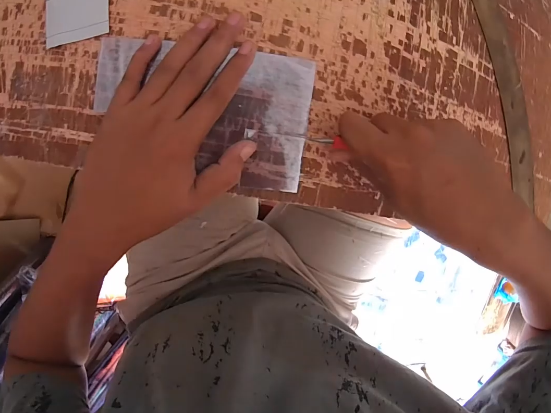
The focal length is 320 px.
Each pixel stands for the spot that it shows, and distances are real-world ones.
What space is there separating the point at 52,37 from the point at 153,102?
116 mm

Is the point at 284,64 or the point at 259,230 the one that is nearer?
the point at 284,64

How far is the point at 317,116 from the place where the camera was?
25.0 cm

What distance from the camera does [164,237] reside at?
16.66 inches

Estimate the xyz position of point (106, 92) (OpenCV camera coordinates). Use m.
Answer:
(-0.130, -0.087, 0.211)

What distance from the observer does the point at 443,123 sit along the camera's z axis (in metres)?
0.20

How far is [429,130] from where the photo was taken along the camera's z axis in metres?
0.19

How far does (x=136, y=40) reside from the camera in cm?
20.6

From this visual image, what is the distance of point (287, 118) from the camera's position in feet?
0.80

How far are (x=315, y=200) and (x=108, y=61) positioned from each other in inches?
8.04

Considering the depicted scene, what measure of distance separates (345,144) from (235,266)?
0.845ft

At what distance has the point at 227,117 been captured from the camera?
236mm

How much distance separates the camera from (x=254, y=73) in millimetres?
229

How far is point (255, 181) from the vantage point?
0.26 metres

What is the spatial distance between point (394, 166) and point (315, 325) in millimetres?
231

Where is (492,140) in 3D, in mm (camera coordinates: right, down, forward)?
(238, -66, 286)

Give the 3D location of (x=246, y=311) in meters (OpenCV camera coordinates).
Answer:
(-0.031, 0.117, 0.344)

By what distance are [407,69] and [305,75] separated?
98mm

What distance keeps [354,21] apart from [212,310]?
325 millimetres
